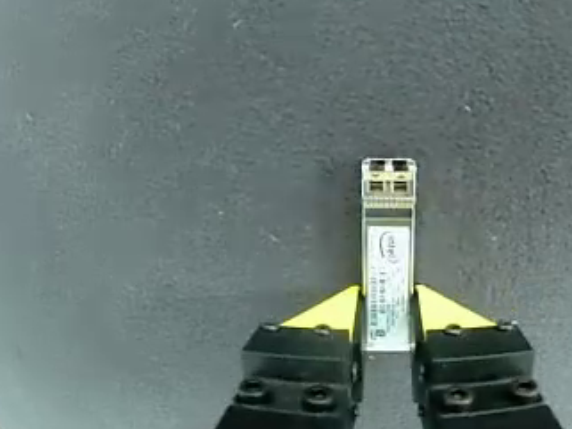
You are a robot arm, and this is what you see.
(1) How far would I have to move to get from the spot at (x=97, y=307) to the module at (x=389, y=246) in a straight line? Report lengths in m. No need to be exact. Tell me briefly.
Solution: About 0.12 m.
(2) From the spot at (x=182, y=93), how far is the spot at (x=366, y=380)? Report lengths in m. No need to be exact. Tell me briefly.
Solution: Straight line: 0.11 m.
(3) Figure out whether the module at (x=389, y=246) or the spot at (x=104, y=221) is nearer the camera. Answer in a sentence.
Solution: The closer one is the module at (x=389, y=246).
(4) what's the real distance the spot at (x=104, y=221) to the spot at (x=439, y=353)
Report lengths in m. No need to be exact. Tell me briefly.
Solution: Somewhere around 0.12 m.
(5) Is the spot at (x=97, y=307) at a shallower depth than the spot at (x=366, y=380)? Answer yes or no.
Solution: no
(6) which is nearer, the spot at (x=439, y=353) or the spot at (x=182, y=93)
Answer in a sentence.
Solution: The closer one is the spot at (x=439, y=353).
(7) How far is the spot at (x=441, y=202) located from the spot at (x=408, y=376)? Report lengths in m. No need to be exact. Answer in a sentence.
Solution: They're about 0.06 m apart.
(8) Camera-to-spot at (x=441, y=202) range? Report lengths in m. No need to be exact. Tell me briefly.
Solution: Estimated at 0.10 m.
